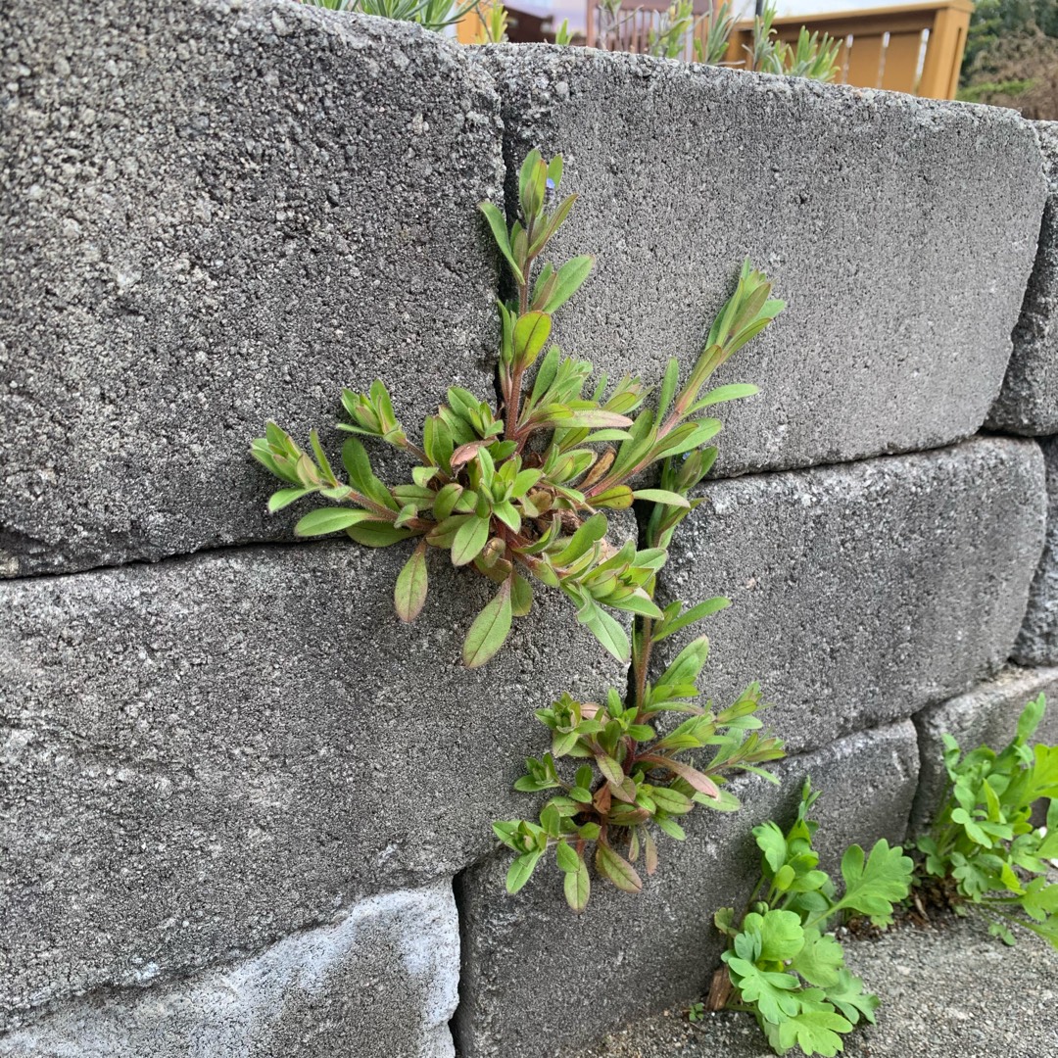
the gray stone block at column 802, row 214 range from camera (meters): 0.611
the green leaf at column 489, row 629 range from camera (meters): 0.527
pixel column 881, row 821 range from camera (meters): 0.783
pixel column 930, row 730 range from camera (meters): 0.792
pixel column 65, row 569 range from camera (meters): 0.493
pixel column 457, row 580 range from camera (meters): 0.560
